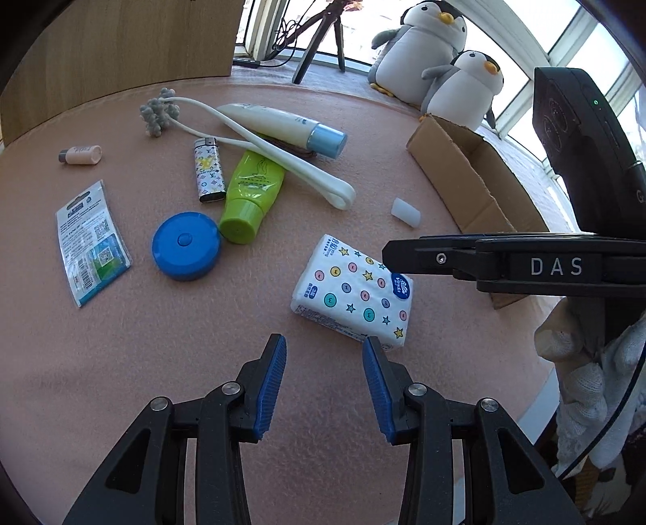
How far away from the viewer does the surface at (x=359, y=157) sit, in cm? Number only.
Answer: 26.3
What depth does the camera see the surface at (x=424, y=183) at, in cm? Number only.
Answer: 28.1
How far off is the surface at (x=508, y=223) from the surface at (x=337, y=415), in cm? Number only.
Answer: 22.6
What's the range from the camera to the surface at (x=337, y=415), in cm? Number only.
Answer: 14.4
